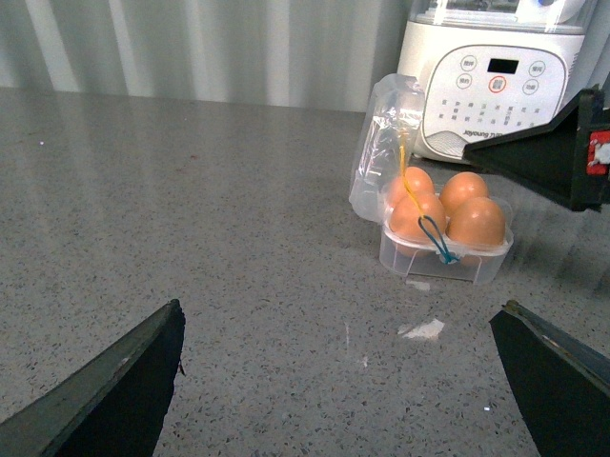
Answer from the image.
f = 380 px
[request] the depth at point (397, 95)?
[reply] Around 25.7cm.
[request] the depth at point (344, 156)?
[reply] Around 53.7cm.
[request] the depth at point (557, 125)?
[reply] Around 22.1cm.
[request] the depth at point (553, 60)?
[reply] Around 41.6cm.
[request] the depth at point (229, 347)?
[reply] Around 23.8cm.
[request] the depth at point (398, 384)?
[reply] Around 22.1cm.
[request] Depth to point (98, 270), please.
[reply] Around 29.8cm.
